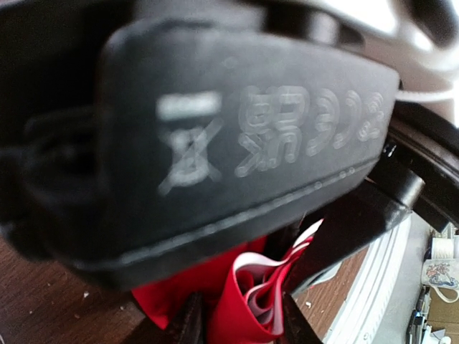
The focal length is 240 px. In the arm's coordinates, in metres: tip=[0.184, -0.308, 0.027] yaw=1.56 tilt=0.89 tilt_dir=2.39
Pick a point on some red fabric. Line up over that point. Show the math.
Red fabric: pixel (161, 299)
Going straight down, the gripper lands at: (211, 290)
Error right in the picture ≈ -0.029 m
Error up in the picture ≈ 0.002 m
Picture right, in the arm's axes = (cos(yaw), sin(yaw)) = (cos(1.56), sin(1.56)) = (0.011, 1.000)
Picture up, in the arm's axes = (-sin(yaw), cos(yaw)) = (-1.000, 0.011)
Move = error right · picture right + error up · picture up = -0.029 · (0.011, 1.000) + 0.002 · (-1.000, 0.011) = (-0.002, -0.029) m
Goal = tip + move = (0.184, -0.308) + (-0.002, -0.029) = (0.182, -0.337) m
Length of the move = √((-0.002)² + (-0.029)²) = 0.029 m
Lined up before the move (within 0.02 m)? 0.029 ≥ 0.02, so no
